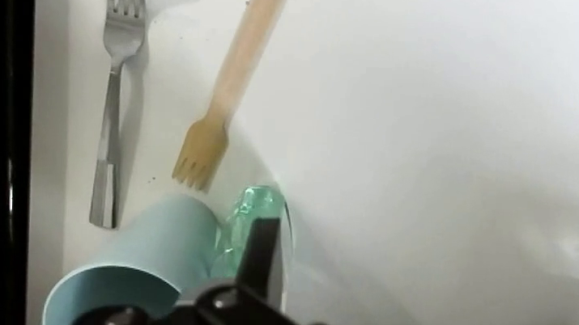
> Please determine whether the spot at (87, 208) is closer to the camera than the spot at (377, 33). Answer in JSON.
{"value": false}
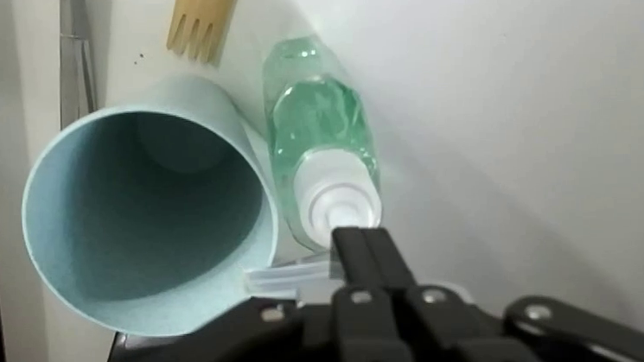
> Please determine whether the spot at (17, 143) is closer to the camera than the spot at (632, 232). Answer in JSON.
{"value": true}
